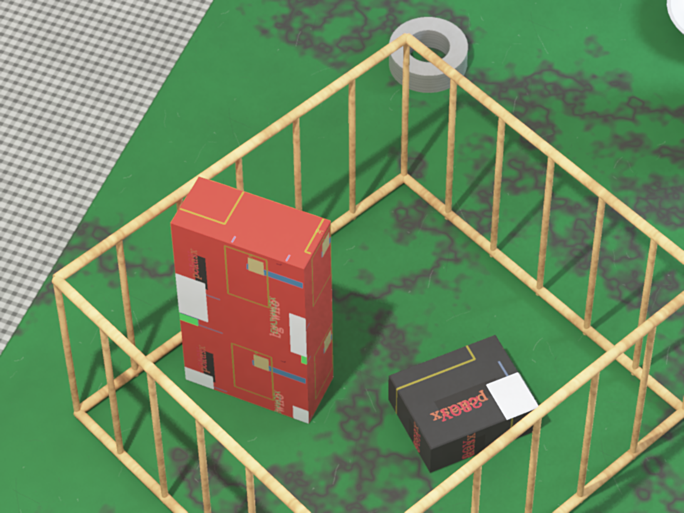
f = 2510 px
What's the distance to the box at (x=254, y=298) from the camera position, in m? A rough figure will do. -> 1.6 meters
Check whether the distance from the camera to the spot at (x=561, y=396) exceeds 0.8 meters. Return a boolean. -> true
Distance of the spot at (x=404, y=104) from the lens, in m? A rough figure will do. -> 1.7 meters
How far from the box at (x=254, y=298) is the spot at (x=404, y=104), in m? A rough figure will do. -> 0.2 meters
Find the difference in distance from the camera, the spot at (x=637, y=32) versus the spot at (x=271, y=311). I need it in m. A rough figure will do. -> 0.3 meters
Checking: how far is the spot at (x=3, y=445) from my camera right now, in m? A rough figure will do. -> 1.7 meters
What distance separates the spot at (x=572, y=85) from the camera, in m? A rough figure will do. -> 1.9 meters
